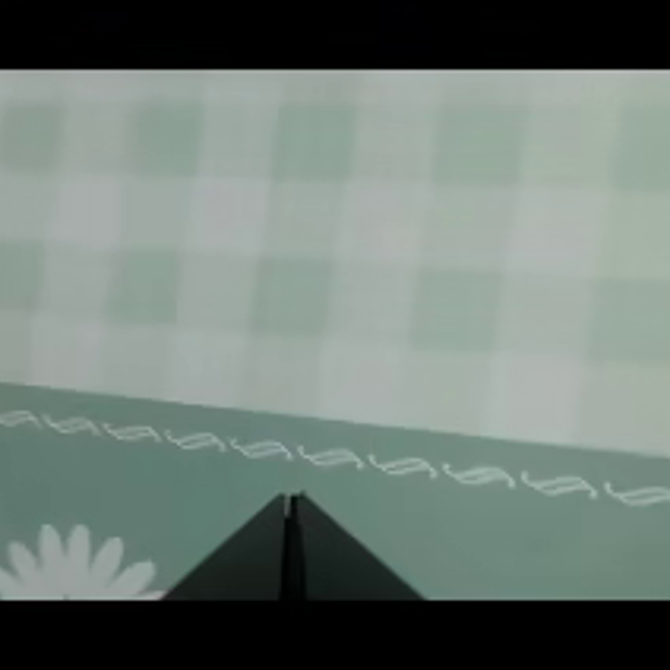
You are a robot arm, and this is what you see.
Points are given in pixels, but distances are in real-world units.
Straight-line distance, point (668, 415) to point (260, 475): 19.3 cm.
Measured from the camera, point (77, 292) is 39.4 cm away.
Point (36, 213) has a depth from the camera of 40.0 cm.
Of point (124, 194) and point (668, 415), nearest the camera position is point (668, 415).
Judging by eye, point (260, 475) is 36.8 cm from the camera.
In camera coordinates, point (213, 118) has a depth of 38.2 cm.
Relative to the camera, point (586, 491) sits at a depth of 33.6 cm.
